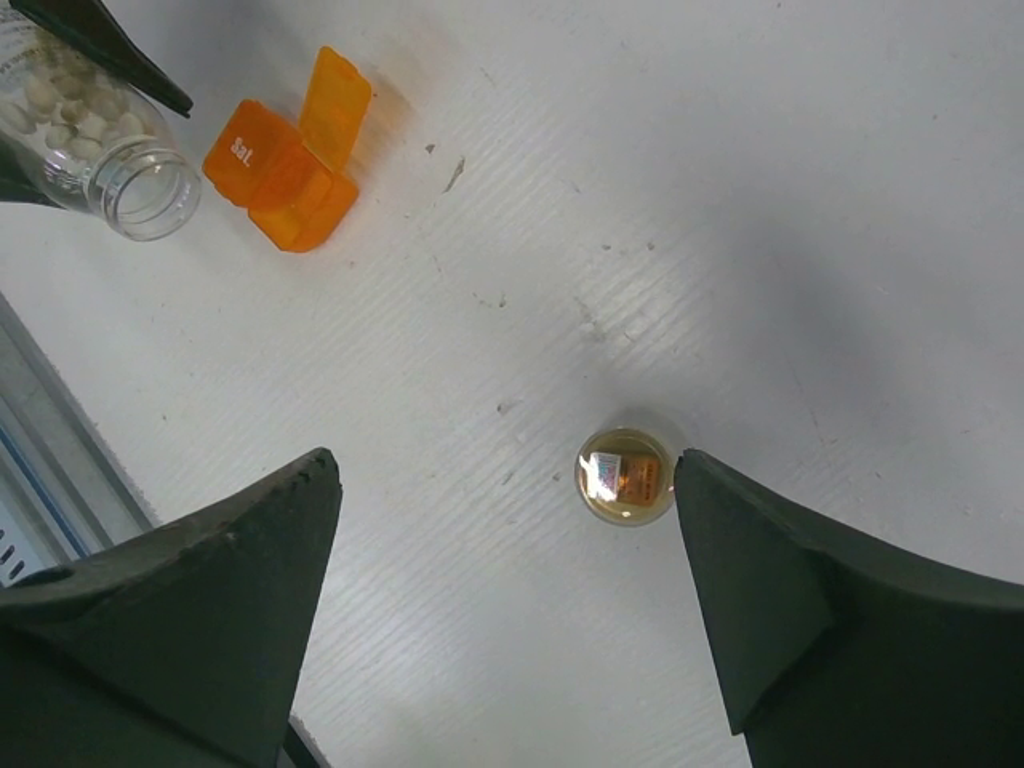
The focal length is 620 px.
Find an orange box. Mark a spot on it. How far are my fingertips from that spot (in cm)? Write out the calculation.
Where the fingertips would meet: at (508, 462), depth ≈ 14.9 cm
Orange box: at (276, 168), depth ≈ 25.7 cm
Ahead = object depth - fingertip depth = 25.7 - 14.9 = 10.8 cm
Right of the fingertips ≈ -9.8 cm
Down from the fingertips ≈ -10.9 cm
Straight-line distance = √(ahead² + right² + down²) = √(10.8² + (-9.8)² + (-10.9)²) = 18.2 cm
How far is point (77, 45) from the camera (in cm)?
21.0
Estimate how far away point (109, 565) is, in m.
0.079
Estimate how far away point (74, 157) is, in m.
0.218
